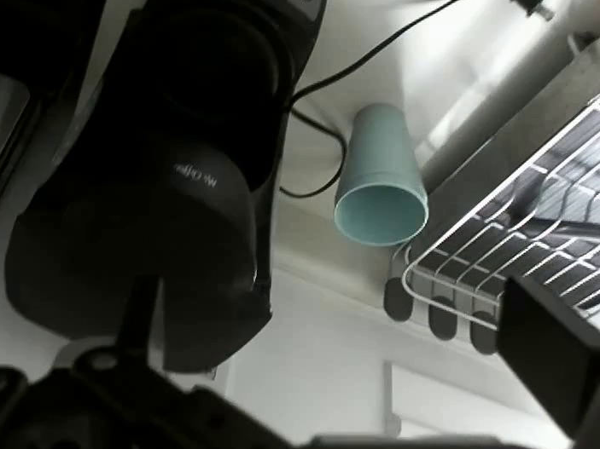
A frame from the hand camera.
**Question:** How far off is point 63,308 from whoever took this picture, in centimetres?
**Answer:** 47.9

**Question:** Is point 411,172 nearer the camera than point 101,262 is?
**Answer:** Nope

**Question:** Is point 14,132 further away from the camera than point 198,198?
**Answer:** Yep

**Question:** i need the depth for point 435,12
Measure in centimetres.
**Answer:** 61.7

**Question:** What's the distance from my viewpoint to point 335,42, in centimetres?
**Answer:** 64.3

